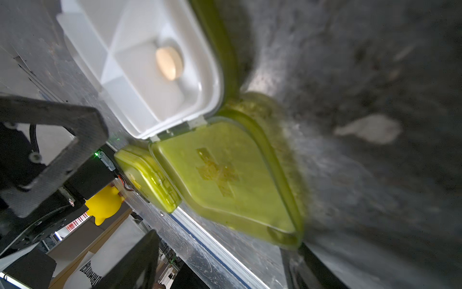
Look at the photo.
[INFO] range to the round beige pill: 5.5 cm
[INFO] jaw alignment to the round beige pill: 1.9 cm left, 8.7 cm up
